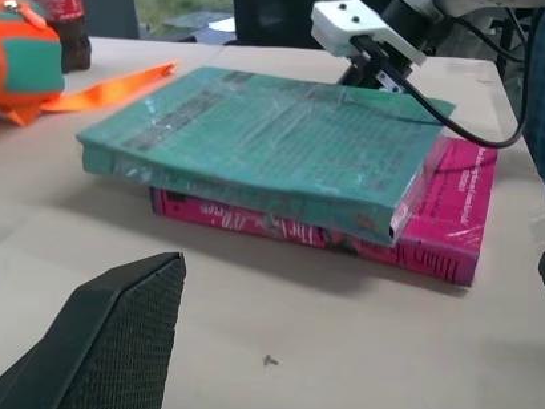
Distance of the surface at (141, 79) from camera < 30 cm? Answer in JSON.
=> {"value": false}
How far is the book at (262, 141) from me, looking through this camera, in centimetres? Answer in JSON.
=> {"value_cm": 35.9}
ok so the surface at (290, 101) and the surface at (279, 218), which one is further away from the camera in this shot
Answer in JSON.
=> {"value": "surface at (290, 101)"}
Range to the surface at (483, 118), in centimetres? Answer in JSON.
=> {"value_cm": 51.4}
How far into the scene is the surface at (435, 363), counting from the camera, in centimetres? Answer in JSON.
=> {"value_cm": 24.9}
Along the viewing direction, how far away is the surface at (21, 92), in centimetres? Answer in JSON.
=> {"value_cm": 48.6}
